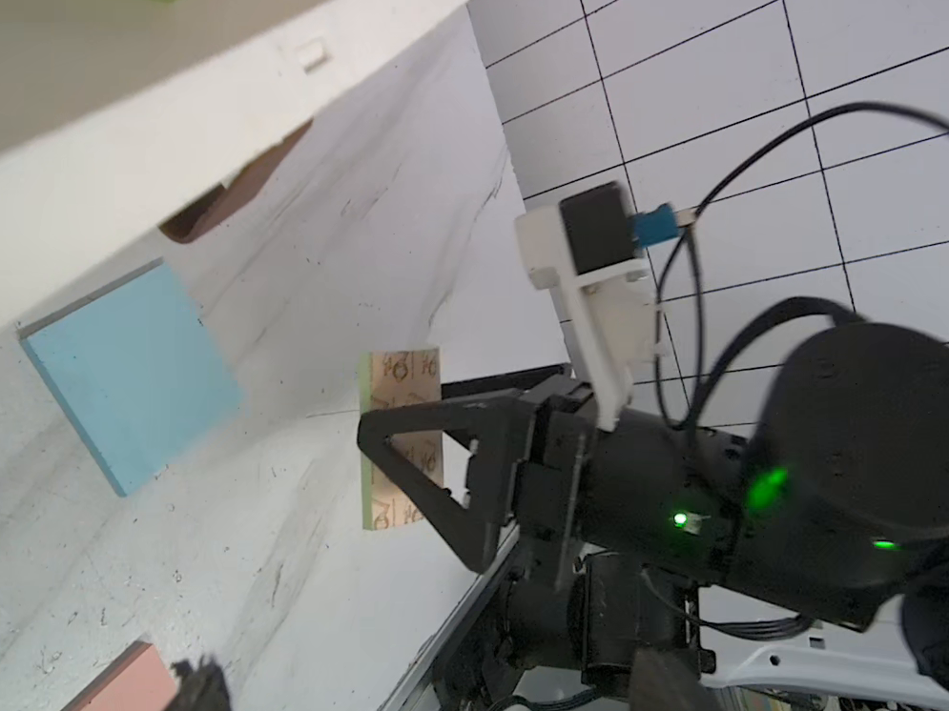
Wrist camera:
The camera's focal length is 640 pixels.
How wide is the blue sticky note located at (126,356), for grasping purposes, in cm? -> Maybe 7.6 cm.
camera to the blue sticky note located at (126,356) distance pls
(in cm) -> The blue sticky note located at (126,356) sits about 30.0 cm away.
